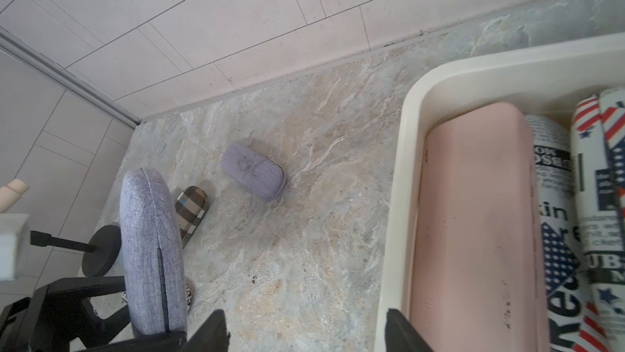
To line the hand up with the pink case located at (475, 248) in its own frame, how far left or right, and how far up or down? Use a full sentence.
Aligning the claw with the pink case located at (475, 248) in gripper coordinates takes 10.7 centimetres to the right and 2.3 centimetres down.
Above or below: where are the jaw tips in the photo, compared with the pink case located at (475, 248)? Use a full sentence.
The jaw tips appear below the pink case located at (475, 248) in the photo.
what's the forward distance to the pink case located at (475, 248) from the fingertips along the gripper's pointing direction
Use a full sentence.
Projected onto the approach axis, the distance from the fingertips to the pink case located at (475, 248) comes to 6.3 centimetres.
